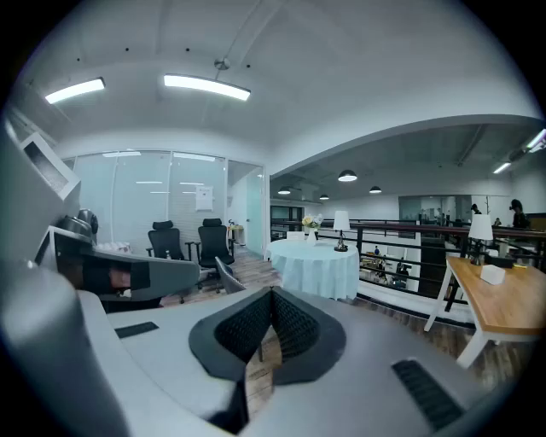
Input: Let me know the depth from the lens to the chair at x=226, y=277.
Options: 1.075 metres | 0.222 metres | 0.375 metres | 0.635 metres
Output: 0.635 metres
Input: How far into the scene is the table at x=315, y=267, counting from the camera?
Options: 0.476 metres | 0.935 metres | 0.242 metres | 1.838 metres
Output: 0.935 metres
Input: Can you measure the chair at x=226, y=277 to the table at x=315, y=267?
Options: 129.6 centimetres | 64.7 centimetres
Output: 64.7 centimetres
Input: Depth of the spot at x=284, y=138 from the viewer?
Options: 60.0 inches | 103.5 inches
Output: 103.5 inches
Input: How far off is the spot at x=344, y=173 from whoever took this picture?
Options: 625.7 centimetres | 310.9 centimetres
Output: 310.9 centimetres
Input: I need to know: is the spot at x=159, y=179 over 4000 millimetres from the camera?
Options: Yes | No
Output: No
